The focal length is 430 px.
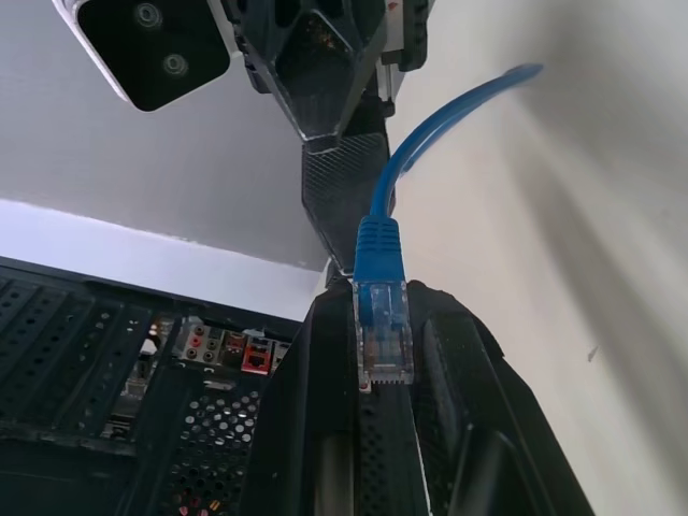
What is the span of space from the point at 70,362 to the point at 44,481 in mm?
79

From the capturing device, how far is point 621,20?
0.646 ft

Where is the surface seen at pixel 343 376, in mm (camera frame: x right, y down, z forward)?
(0, 18, 66)

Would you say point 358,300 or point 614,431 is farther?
point 614,431

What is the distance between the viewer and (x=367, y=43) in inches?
3.57

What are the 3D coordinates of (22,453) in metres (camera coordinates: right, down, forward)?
(-0.169, 0.101, 0.220)

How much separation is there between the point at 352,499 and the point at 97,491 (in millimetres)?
218

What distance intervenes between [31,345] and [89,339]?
0.110ft

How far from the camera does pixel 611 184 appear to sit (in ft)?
0.586

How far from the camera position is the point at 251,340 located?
0.321 metres

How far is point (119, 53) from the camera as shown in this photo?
12.8 centimetres

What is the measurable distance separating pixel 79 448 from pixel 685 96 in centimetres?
32.8

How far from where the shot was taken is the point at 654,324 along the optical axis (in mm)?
145

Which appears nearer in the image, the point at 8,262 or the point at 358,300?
the point at 358,300

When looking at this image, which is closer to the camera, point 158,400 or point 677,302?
point 677,302

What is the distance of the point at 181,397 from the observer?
0.272 meters

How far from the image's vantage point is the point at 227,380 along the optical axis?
291 mm

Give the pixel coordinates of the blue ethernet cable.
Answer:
(382, 312)
